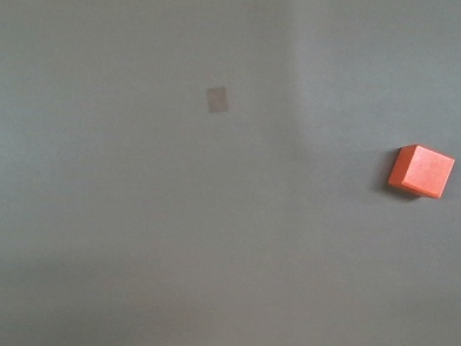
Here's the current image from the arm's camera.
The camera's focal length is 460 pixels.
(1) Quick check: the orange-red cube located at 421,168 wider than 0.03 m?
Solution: yes
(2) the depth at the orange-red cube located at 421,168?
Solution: The camera is 0.520 m from the orange-red cube located at 421,168.
